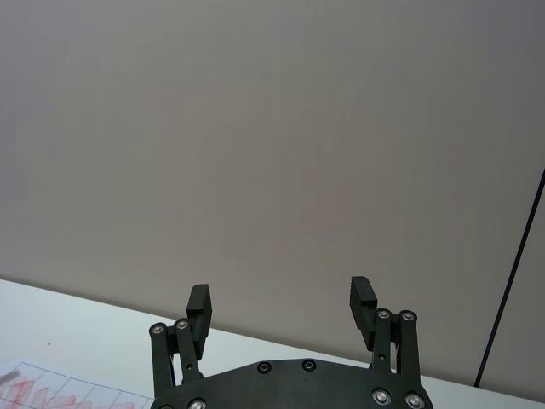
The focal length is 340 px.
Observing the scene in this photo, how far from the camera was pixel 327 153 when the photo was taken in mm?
319

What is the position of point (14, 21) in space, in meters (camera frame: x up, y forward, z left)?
(0.204, 0.372, 0.286)

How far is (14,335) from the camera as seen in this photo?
41.3cm

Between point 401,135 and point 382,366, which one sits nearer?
point 382,366

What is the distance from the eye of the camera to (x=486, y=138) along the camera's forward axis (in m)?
0.273

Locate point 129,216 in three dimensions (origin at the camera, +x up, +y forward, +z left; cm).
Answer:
(-1.6, 42.8, 18.2)

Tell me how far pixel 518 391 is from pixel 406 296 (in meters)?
0.155

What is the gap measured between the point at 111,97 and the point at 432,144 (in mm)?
333

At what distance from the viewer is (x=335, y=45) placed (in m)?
0.284

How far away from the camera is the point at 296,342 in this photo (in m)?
0.416

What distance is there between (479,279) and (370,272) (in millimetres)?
101

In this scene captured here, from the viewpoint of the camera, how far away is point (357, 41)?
0.277 m

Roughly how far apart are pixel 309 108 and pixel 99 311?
1.253 ft

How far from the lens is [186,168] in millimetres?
374

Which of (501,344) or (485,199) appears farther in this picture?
(501,344)

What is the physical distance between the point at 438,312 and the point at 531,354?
9.5 cm

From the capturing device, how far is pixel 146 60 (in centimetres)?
34.1

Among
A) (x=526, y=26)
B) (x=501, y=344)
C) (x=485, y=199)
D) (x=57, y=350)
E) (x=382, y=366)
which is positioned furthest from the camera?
(x=57, y=350)

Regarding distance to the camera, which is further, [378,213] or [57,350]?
[57,350]

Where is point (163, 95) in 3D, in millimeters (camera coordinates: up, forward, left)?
(115, 350, 114)

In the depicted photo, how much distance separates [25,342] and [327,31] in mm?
484

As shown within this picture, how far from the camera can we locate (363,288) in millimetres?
156

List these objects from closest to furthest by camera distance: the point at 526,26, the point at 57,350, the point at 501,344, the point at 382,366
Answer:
the point at 382,366 < the point at 526,26 < the point at 501,344 < the point at 57,350
